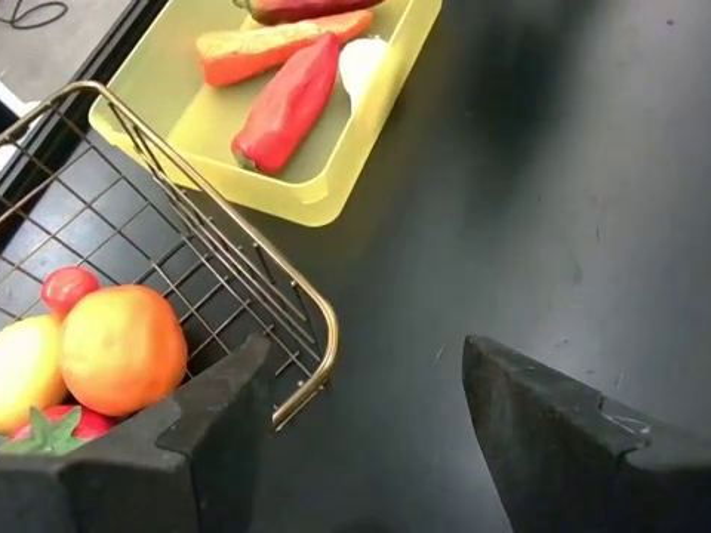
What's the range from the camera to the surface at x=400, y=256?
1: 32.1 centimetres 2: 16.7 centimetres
1
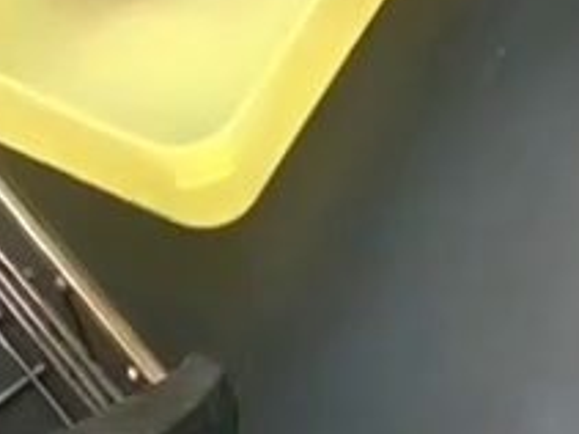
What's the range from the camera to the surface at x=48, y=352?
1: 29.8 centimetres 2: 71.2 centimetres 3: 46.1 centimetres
1
